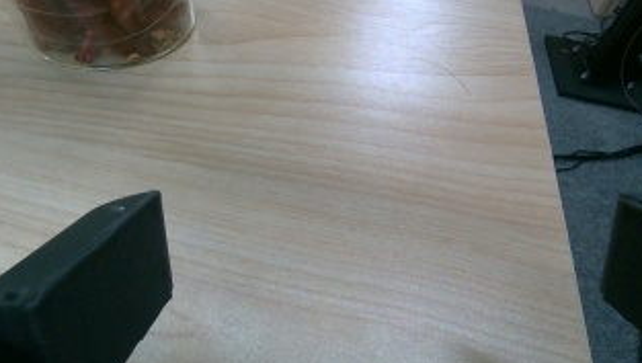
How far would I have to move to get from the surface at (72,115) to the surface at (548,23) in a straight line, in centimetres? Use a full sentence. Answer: The surface at (548,23) lies at a distance from the surface at (72,115) of about 168.4 cm.
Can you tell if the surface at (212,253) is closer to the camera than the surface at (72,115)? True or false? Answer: True.
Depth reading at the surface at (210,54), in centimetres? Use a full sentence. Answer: The distance between the camera and the surface at (210,54) comes out to 17.6 cm.
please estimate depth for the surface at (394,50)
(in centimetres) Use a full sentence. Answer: The z-distance from the camera to the surface at (394,50) is 18.9 cm.
